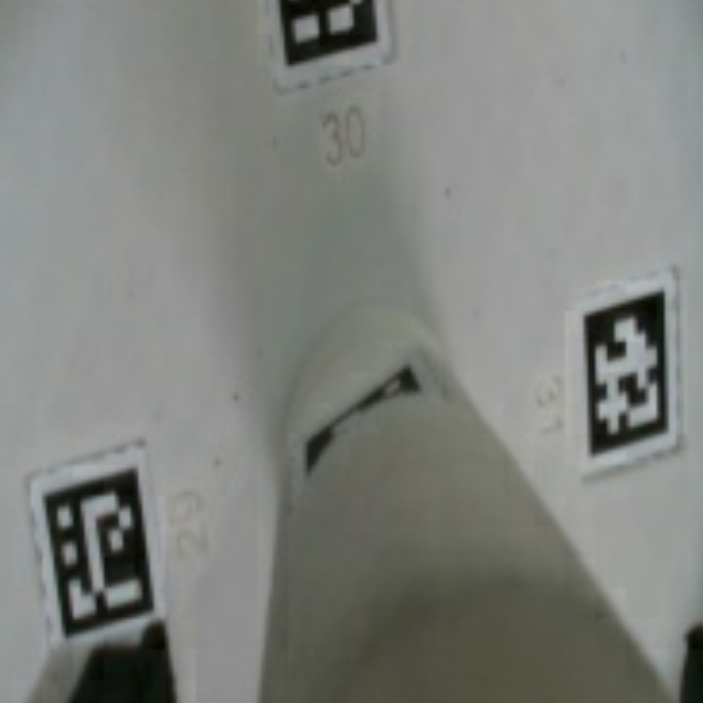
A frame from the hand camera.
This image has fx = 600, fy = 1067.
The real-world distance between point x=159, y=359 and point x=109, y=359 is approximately 0.4 inches.
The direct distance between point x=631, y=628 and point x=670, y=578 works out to 0.5 inches.
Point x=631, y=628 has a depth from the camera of 6.0 inches.
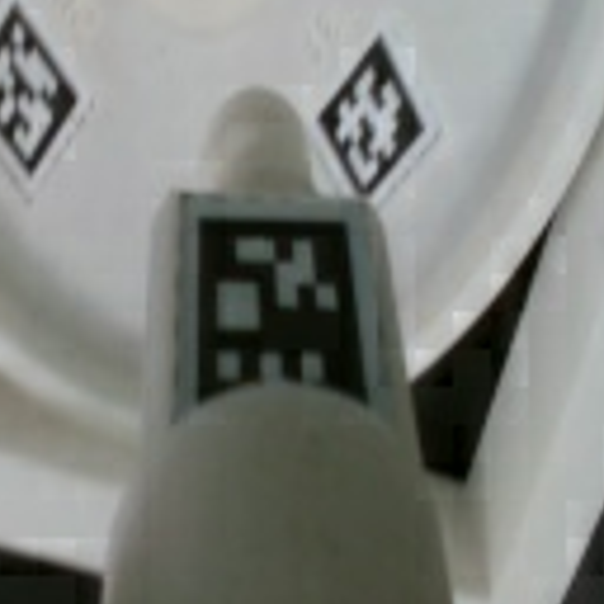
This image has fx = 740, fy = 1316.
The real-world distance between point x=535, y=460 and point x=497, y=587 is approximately 1.0 inches.
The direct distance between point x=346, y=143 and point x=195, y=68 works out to 1.6 inches.
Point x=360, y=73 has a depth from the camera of 7.3 inches.
